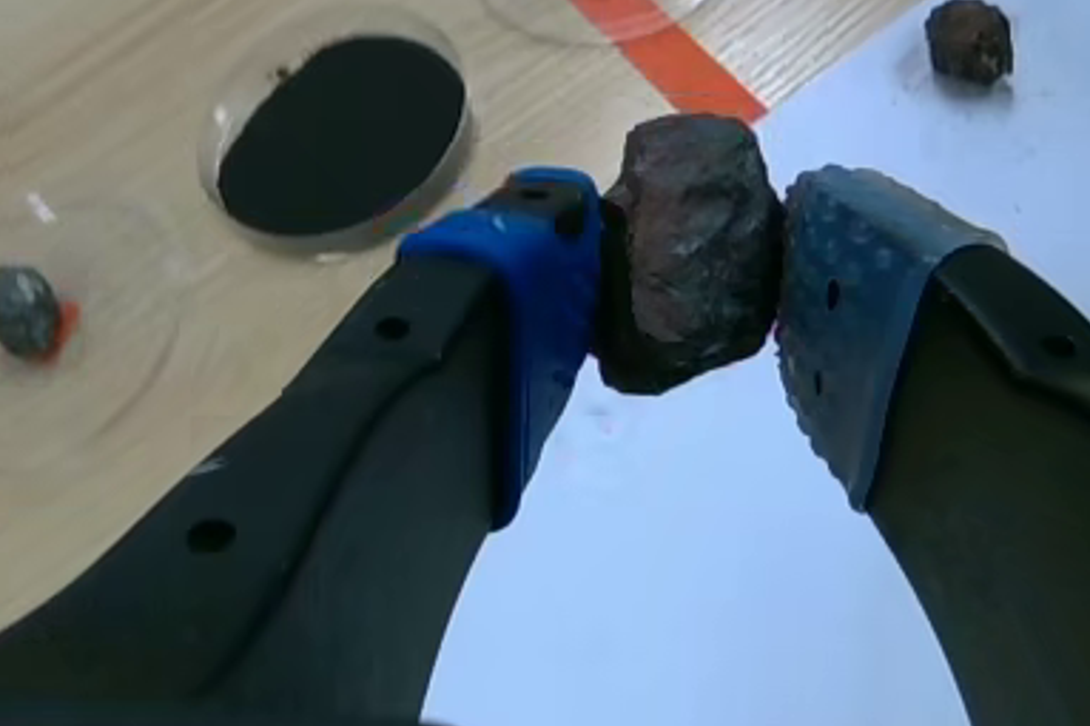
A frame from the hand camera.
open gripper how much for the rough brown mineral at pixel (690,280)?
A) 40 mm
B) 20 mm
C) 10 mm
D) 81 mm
B)
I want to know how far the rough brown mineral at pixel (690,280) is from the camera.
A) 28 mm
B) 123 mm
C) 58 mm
B)
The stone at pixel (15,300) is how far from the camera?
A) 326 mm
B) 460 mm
A)
